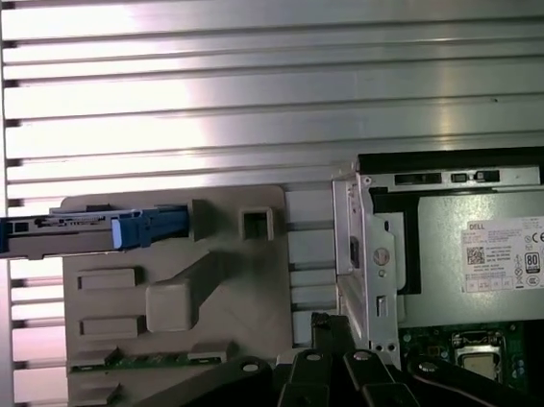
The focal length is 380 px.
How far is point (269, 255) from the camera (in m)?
0.37
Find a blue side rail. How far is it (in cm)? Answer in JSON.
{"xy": [59, 233], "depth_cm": 22.0}
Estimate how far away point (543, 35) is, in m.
0.39
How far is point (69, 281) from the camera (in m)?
0.36
